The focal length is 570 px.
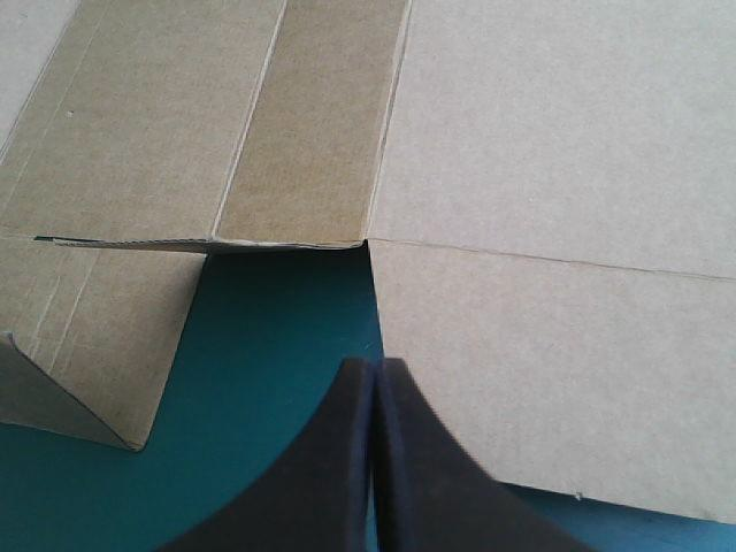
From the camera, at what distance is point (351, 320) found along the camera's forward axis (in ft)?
0.917

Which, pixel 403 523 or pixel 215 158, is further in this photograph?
pixel 215 158

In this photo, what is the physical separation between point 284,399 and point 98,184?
0.185 meters

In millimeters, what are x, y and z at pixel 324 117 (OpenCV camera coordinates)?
(-24, -75, 325)

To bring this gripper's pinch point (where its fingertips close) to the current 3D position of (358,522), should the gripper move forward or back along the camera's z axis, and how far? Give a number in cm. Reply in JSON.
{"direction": "back", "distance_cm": 5.8}

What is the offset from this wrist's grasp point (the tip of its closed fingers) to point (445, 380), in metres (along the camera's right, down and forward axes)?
(0.033, 0.024, 0.123)

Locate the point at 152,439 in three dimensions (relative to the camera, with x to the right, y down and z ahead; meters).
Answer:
(-0.104, 0.093, 0.278)

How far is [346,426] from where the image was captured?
8.9cm

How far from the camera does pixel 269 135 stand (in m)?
0.330

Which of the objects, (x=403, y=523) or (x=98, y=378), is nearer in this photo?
(x=403, y=523)

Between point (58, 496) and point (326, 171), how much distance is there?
0.684ft

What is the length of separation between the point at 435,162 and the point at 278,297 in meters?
0.107

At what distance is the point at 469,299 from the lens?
0.847 feet

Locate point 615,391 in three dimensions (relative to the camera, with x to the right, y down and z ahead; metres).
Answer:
(0.099, 0.057, 0.228)

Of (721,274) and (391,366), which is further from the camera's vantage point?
(721,274)

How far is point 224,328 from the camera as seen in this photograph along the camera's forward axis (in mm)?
294

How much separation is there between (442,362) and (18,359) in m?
0.167

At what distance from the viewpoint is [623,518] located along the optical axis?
22.1 centimetres

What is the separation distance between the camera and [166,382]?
28.9cm

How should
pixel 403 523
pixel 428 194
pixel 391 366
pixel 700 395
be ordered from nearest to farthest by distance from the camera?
pixel 403 523
pixel 391 366
pixel 700 395
pixel 428 194

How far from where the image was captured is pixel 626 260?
25.0cm

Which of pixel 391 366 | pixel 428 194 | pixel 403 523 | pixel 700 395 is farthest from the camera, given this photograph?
pixel 428 194

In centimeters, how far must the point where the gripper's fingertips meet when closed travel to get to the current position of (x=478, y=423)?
12.7

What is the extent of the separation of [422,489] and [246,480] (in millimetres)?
209

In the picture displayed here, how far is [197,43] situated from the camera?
37.8 centimetres

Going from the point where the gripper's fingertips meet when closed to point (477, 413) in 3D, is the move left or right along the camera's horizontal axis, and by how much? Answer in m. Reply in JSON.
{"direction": "right", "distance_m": 0.045}

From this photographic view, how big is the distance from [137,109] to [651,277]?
0.312 meters
